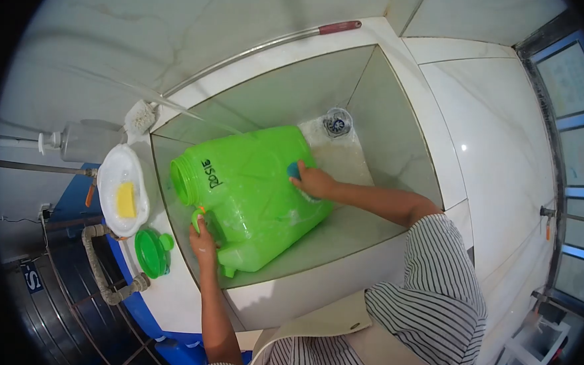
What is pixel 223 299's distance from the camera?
385mm

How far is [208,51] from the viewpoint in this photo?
348 millimetres

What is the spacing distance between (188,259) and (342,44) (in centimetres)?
59.0

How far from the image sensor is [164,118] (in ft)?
1.33

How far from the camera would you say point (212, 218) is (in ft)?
1.76

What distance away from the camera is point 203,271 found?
364mm

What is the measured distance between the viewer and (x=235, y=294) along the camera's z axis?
0.39m

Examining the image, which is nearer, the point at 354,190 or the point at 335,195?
the point at 354,190

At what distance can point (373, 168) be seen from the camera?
28.25 inches

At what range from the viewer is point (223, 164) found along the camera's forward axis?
1.411 ft

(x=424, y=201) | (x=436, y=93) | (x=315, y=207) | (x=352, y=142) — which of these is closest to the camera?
(x=424, y=201)

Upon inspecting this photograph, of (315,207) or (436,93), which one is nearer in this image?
(436,93)

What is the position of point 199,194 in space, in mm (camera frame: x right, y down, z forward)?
(-205, 26, 420)

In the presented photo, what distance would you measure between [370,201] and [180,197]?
443 mm

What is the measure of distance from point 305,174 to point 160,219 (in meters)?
0.37

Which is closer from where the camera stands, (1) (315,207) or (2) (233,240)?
(2) (233,240)

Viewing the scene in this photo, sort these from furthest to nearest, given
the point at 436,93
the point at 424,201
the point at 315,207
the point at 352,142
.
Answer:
1. the point at 352,142
2. the point at 315,207
3. the point at 436,93
4. the point at 424,201

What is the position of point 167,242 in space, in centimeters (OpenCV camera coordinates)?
(-28.4, 13.6, 38.9)

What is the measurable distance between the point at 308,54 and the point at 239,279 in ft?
1.68

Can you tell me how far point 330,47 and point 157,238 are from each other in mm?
564

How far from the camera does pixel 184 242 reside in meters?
0.42

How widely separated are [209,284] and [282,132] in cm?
42.8

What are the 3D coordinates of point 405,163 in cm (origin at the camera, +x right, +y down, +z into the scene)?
(29.1, -4.8, 46.9)
